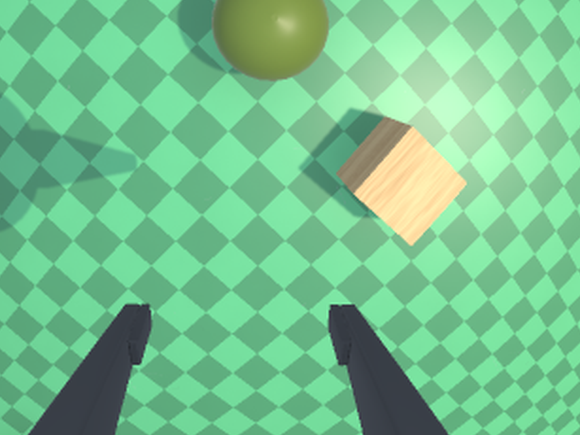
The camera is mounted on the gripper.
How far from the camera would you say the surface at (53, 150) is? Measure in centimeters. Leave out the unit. 24.3
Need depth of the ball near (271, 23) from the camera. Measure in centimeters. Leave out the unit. 18.3
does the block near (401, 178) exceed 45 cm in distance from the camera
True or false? False
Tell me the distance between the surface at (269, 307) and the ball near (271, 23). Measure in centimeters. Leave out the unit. 17.5
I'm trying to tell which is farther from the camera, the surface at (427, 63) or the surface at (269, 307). surface at (269, 307)
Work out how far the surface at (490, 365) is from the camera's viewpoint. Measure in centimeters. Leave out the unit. 32.8
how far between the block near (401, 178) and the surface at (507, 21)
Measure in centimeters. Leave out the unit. 13.0
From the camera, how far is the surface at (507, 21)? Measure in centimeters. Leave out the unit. 24.7
